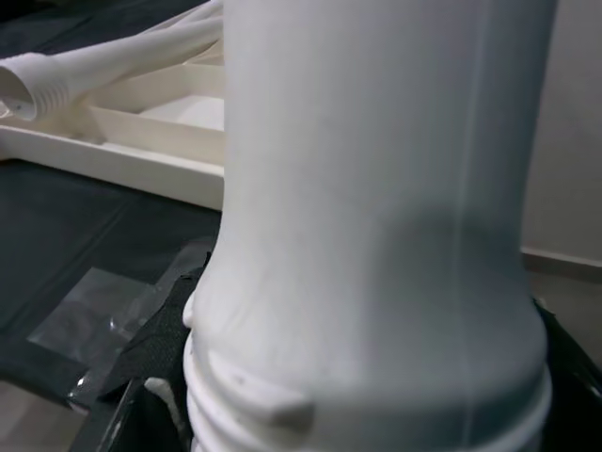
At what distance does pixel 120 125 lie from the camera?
338mm

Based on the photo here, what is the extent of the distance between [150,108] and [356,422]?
0.403 meters

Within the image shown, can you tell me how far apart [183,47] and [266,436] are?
1.617 ft

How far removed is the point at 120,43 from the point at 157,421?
43.1 centimetres

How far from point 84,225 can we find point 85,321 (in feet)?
0.290

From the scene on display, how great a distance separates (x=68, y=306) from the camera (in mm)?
231

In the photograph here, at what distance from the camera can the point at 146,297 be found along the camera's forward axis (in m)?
0.231

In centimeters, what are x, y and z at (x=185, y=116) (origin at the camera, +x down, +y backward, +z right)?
(-11.0, -36.9, -11.8)

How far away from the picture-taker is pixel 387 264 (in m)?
0.064

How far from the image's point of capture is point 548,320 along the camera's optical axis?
2.83 inches

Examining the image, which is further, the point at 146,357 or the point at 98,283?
the point at 98,283

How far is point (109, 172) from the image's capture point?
31.0 centimetres

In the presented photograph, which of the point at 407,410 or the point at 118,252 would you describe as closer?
the point at 407,410

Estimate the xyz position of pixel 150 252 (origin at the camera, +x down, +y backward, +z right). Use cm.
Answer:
(1.6, -25.8, -10.7)

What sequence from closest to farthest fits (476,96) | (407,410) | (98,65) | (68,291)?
1. (407,410)
2. (476,96)
3. (68,291)
4. (98,65)

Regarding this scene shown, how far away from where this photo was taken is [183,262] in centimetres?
24.7

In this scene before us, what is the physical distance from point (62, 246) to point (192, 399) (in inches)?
10.11

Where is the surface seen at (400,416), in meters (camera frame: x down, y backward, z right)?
(0.028, -0.056, 0.014)

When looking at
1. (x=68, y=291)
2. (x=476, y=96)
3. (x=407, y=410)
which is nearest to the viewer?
(x=407, y=410)

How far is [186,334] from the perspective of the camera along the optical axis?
0.224 ft

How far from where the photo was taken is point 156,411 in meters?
0.063

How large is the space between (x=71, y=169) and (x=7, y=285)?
0.400ft

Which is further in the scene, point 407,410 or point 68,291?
point 68,291
